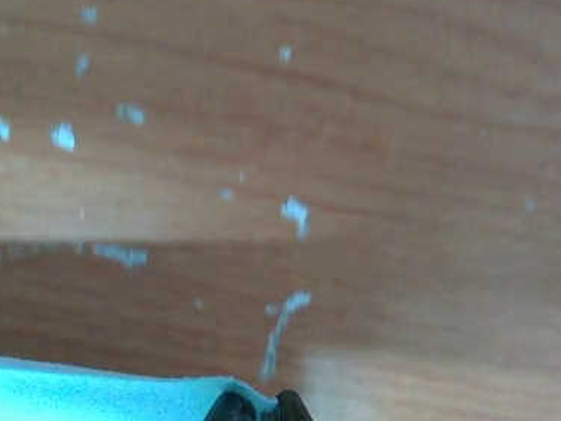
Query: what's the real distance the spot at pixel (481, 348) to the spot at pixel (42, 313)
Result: around 0.087 m
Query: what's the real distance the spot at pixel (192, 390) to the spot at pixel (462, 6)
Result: around 0.087 m
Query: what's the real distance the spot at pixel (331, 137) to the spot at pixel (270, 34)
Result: around 0.021 m
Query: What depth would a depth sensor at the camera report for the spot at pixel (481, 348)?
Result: around 0.115 m
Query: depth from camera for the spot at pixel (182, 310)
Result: around 0.114 m
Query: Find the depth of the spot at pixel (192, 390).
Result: around 0.115 m
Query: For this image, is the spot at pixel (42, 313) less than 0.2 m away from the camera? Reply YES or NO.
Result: YES
